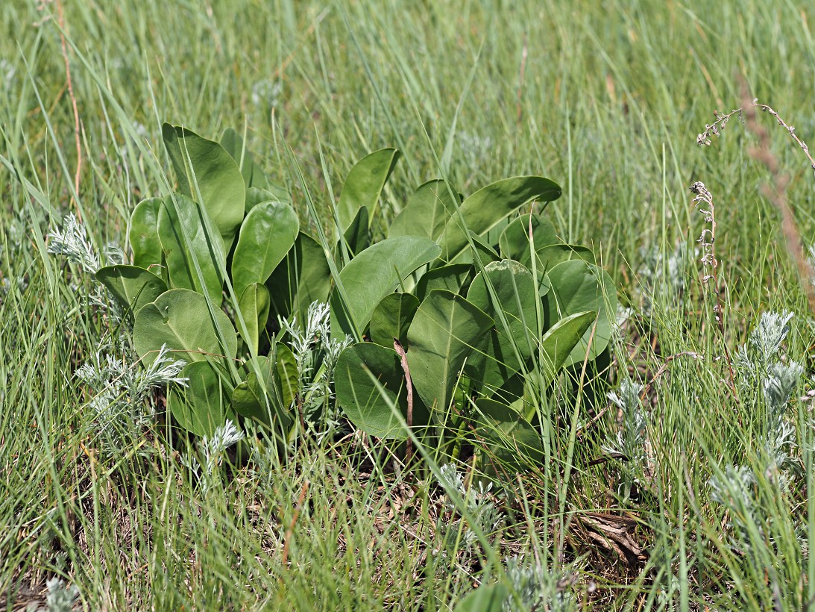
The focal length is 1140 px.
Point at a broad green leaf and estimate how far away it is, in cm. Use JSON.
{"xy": [517, 316], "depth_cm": 90.1}
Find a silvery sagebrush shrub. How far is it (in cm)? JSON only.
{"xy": [774, 431], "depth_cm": 84.9}
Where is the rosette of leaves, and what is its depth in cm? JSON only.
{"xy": [378, 296], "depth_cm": 93.1}
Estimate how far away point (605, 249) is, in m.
1.131
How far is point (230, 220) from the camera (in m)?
0.987
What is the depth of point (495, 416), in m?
0.894
